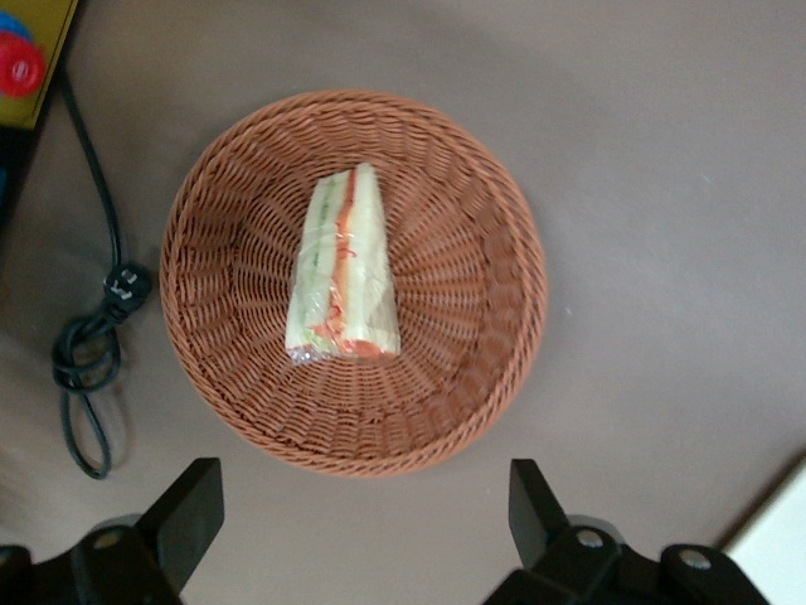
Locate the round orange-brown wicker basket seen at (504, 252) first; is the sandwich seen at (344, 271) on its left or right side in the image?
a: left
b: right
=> a: left
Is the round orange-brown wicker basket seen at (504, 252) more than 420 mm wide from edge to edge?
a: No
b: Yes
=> a: No
